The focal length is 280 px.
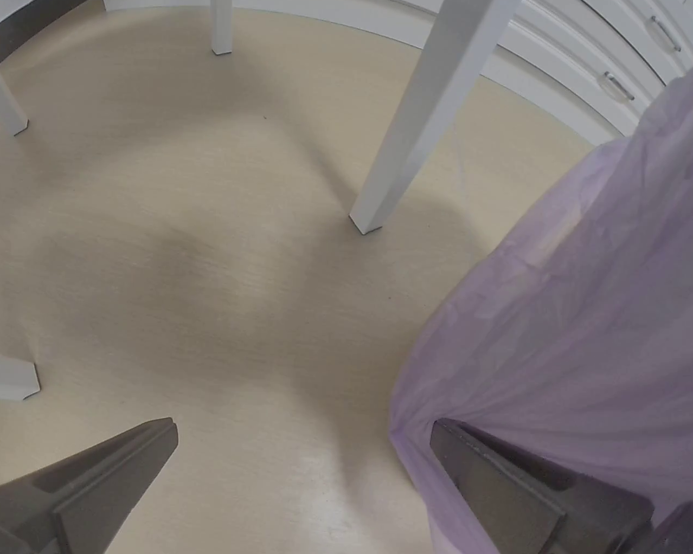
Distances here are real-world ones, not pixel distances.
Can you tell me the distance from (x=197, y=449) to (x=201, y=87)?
0.410 metres

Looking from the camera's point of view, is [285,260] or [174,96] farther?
[174,96]

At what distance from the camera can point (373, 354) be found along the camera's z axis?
22.0cm

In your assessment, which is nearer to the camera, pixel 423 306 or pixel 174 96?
pixel 423 306

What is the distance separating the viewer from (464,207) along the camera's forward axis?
1.050 feet

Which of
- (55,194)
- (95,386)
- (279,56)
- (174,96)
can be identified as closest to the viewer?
(95,386)

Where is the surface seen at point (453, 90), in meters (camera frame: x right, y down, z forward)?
(0.059, -0.098, 0.131)

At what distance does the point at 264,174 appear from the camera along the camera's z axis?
0.261m

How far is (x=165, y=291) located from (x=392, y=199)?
0.196 meters

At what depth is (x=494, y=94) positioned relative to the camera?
503mm

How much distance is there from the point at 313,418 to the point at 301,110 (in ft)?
1.103

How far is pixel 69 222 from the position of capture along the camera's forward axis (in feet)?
0.607

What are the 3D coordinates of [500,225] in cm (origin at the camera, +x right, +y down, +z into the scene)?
(19.0, -6.3, 32.7)

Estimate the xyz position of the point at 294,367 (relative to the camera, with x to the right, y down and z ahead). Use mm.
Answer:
(-38, 67, 199)

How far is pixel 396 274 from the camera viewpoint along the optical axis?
0.839 feet

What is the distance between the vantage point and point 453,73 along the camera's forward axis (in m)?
0.121

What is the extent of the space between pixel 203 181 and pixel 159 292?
117 millimetres

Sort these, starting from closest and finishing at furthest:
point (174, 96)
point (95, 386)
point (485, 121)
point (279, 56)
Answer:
point (95, 386), point (174, 96), point (279, 56), point (485, 121)

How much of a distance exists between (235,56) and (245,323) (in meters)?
0.411

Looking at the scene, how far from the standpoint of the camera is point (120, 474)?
0.048 metres

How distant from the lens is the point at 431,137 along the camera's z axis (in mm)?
163

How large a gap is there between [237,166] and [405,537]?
36.3cm

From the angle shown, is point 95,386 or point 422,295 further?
point 422,295
